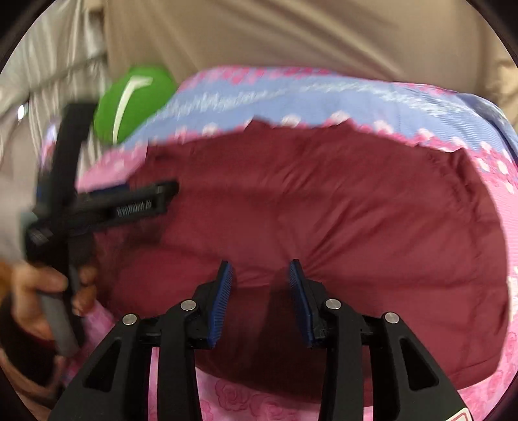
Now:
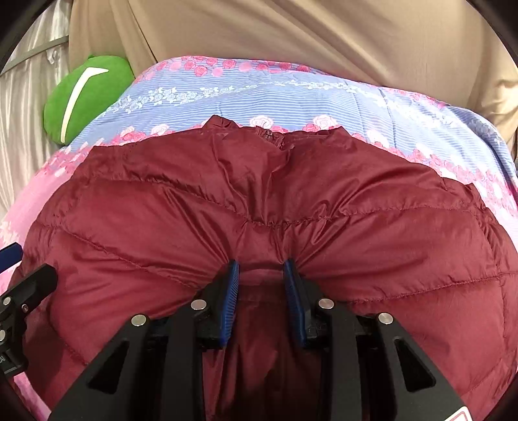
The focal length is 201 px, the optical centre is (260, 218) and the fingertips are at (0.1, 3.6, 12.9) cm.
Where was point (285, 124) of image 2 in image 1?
[309, 121]
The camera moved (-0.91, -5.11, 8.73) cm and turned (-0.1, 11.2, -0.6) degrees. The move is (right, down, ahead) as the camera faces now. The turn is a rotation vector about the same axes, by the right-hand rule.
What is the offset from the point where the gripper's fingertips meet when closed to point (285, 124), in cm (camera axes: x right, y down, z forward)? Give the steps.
In image 1: (309, 121)
Lens distortion: too large to triangulate
Depth: about 30.2 cm
Right of the camera: about 4.1 cm
Down from the camera: about -15.4 cm
Offset = (right, down, depth) - fingertips = (4.1, -15.4, 30.2) - (0.1, 3.6, 12.9) = (4.0, -19.0, 17.3) cm
Is that point where the fingertips would close? no
